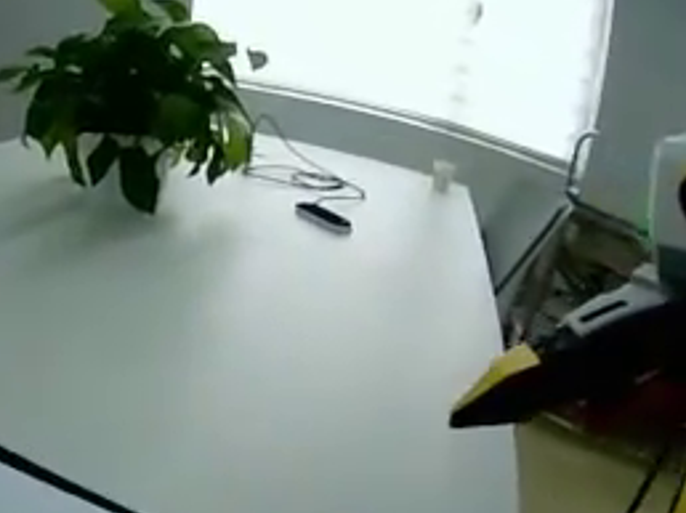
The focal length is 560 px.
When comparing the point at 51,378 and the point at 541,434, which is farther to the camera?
the point at 541,434

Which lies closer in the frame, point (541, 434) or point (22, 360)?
point (22, 360)

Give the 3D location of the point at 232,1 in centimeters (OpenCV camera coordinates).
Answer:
(-40.0, -114.8, 229.6)

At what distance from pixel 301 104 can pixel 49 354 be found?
6.824 ft

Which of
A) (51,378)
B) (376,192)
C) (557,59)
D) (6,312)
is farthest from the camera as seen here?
(557,59)

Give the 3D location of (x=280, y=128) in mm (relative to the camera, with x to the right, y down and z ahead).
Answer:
(-245, -553, 2390)

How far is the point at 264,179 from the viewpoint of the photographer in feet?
4.080

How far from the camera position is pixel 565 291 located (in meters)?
2.232

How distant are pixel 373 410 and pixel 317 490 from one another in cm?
12.4

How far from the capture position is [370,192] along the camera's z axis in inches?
54.01

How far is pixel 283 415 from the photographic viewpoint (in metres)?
0.429

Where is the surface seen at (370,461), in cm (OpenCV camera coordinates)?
(2.6, 15.1, 40.6)

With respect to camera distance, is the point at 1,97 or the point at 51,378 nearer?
the point at 51,378

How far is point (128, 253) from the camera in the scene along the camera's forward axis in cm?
66.7

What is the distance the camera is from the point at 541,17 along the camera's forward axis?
2198 mm

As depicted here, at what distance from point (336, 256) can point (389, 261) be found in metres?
0.089

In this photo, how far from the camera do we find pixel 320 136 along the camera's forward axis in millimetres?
2389

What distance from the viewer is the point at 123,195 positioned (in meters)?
0.745

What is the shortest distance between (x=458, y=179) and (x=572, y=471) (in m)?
1.241

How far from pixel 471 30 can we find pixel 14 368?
7.620ft

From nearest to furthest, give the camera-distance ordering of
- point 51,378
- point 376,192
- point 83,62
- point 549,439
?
point 51,378
point 83,62
point 376,192
point 549,439

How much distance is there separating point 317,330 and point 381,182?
1027mm

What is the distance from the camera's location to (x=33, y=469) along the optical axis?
0.963 feet
